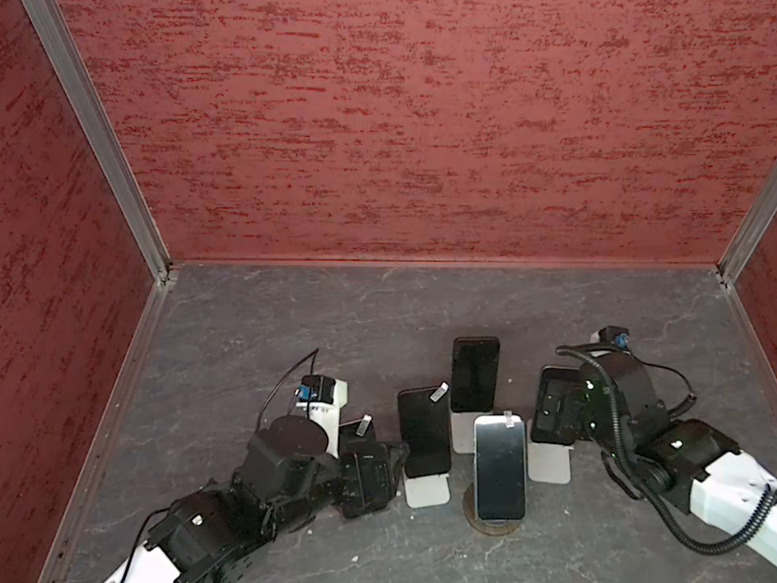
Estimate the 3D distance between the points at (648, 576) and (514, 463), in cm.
25.1
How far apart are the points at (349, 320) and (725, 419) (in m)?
0.69
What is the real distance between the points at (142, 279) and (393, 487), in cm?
82.1
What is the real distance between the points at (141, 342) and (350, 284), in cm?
42.2
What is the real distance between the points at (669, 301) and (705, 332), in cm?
9.0
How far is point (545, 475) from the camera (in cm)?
93.0
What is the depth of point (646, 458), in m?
0.59
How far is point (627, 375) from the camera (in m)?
0.61
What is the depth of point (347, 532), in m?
0.89
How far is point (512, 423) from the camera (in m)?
0.85
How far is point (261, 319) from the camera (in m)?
1.15
